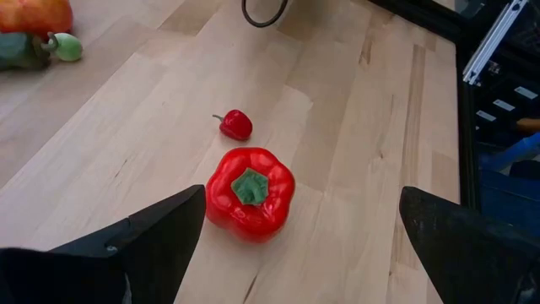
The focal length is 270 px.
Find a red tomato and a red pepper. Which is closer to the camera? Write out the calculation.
Red tomato: at (36, 17), depth ≈ 27.9 cm
Red pepper: at (250, 186), depth ≈ 21.3 cm
Depths: 21.3 < 27.9
Closer to the camera: red pepper
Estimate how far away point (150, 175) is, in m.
0.275
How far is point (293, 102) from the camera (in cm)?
36.5
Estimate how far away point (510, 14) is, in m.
0.461
